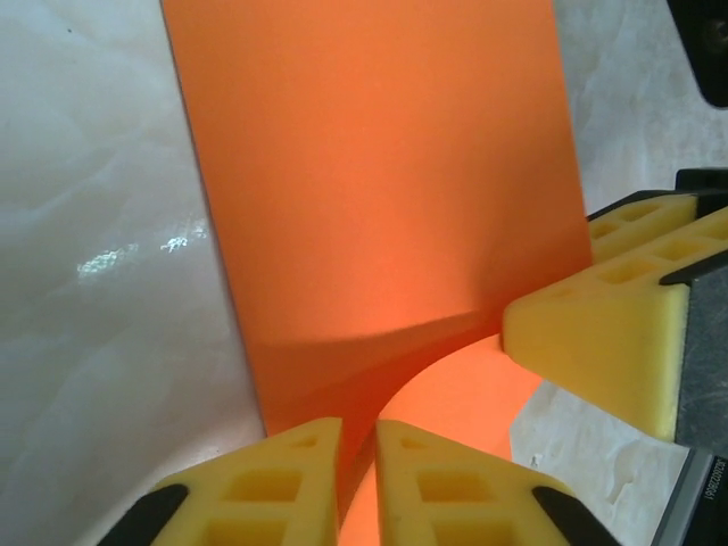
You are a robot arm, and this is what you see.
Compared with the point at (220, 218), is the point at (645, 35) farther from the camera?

Yes

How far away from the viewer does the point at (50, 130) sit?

3.2 inches

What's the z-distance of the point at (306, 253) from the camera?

4.1 inches

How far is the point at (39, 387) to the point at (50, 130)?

1.9 inches

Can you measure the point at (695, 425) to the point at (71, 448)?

4.7 inches

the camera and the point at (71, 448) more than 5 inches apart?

No

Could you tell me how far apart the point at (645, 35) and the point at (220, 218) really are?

11.6 inches

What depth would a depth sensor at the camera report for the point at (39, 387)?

3.2 inches

